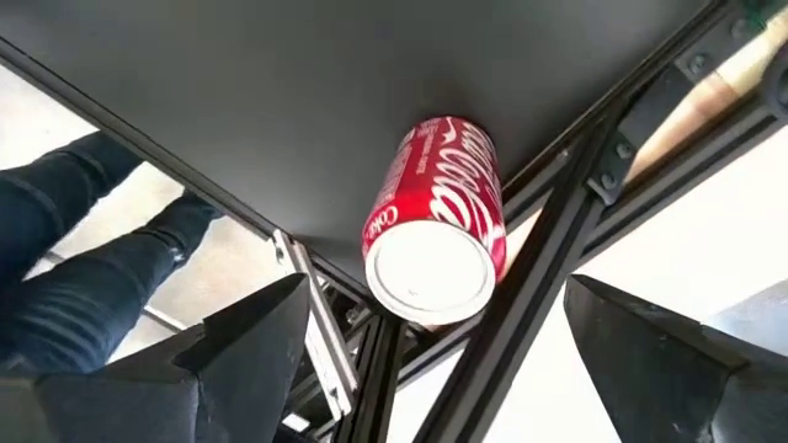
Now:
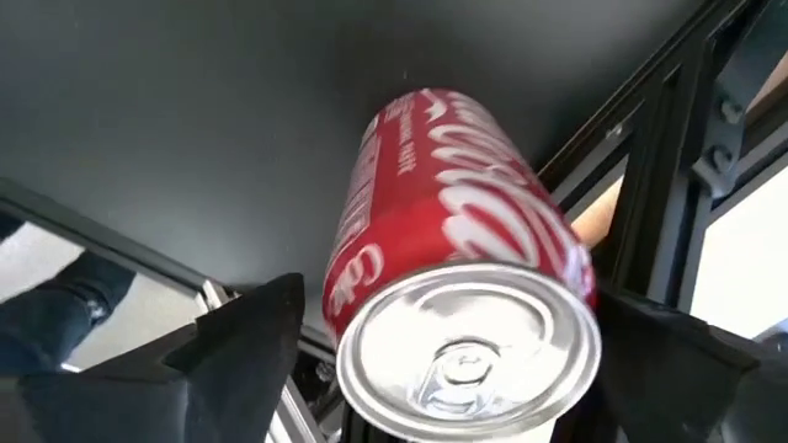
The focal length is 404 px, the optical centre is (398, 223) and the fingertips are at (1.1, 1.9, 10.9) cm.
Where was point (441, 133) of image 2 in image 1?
[446, 153]
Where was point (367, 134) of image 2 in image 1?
[405, 141]
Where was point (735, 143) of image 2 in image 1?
[619, 171]
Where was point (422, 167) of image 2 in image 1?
[428, 172]
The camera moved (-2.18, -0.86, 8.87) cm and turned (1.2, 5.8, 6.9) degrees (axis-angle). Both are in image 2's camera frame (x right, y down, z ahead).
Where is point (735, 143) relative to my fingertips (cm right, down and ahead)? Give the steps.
In image 1: (619, 171)
Lens distortion: small
Corrected for the turn = (619, 171) rotated by (-1.2, -5.8, -6.9) degrees = (561, 159)
Disparity in x = 561 - 735 = -174 px
Pixels from centre = 561 - 398 = 163 px
Depth = (focal length × move right - pixels from centre × move ahead) / disparity = (404 × (-2.18) - 163 × 8.87) / (-174) = (-880.72 - 1445.81) / (-174) = -2326.53 / (-174) = 13.4 cm
Right of the camera ≈ 11.4 cm
Down from the camera ≈ -2.7 cm
Offset = (right, down, depth) - fingertips = (11.4, -2.7, 13.4) - (1.1, 1.9, 10.9) = (10.3, -4.6, 2.5) cm
Between the fingers? no
